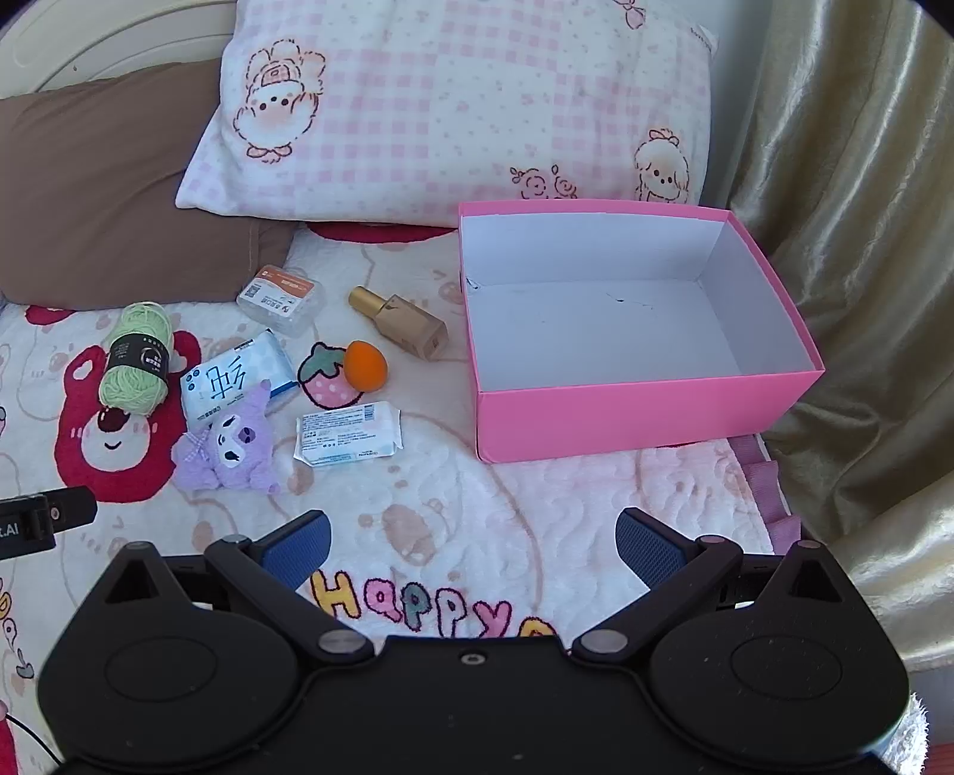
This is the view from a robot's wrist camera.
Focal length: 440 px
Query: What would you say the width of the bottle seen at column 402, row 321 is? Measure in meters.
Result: Looks like 0.040 meters.
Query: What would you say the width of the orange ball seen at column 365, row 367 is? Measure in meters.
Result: Looks like 0.039 meters.
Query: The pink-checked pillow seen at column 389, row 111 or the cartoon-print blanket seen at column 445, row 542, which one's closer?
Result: the cartoon-print blanket
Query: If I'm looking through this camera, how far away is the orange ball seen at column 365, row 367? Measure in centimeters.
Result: Looks like 37.9 centimeters.
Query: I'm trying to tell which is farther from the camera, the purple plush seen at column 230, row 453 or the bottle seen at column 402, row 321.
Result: The farther one is the bottle.
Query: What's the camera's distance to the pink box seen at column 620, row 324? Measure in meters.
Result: Close to 0.434 meters.
